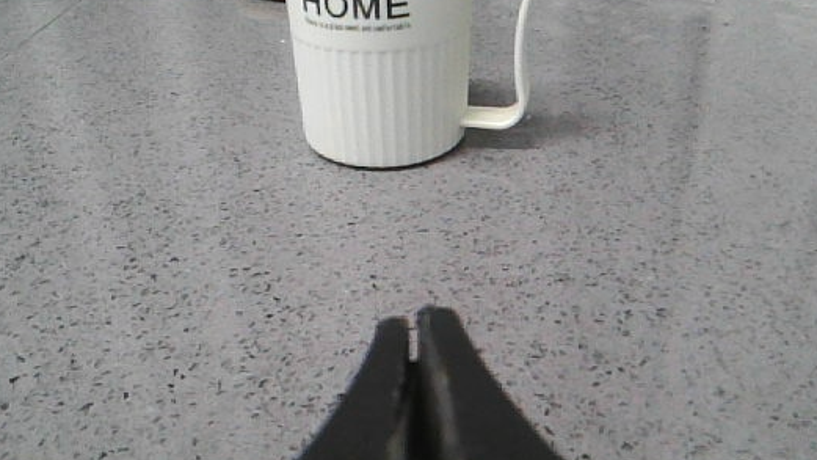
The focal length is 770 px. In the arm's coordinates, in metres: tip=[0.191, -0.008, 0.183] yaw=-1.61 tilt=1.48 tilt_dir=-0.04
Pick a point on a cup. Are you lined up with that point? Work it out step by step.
Cup: pixel (383, 36)
Going straight down, the gripper lands: below the image
Error right in the image ≈ -0.013 m
Error up in the image ≈ 0.210 m
Image right, in the arm's axes = (cos(yaw), sin(yaw)) = (cos(-1.61), sin(-1.61)) = (-0.039, -0.999)
Image up, in the arm's axes = (-sin(yaw), cos(yaw)) = (0.999, -0.039)
Move = error right × image right + error up × image up = -0.013 × (-0.039, -0.999) + 0.210 × (0.999, -0.039) = (0.210, 0.005) m
New position = tip + move = (0.191, -0.008) + (0.210, 0.005) = (0.401, -0.003) m
Length of the move = √(0.210² + 0.005²) = 0.210 m
Lined up (within 0.02 m)? 0.210 ≥ 0.02, so no
